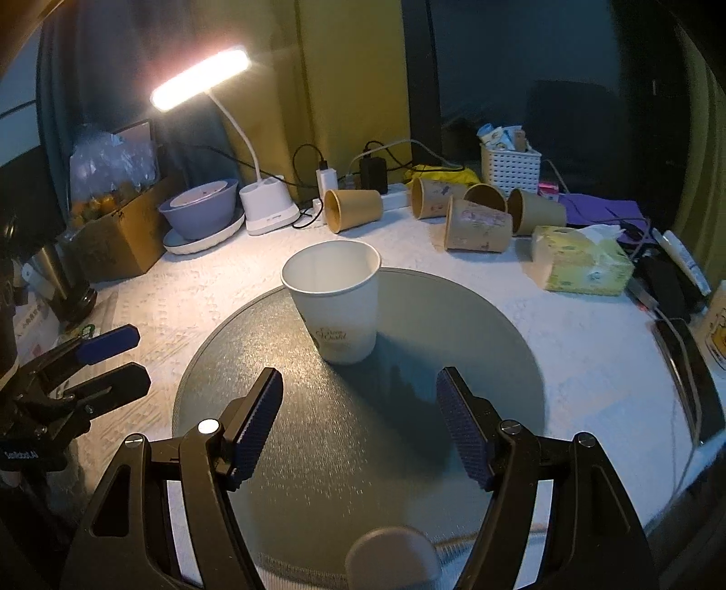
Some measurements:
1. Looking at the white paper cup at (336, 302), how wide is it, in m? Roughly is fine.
0.06 m.
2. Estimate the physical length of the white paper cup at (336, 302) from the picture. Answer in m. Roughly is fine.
0.10 m.
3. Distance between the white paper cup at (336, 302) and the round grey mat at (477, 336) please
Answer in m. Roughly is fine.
0.13 m.
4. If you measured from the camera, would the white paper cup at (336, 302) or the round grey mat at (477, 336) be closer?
The white paper cup.
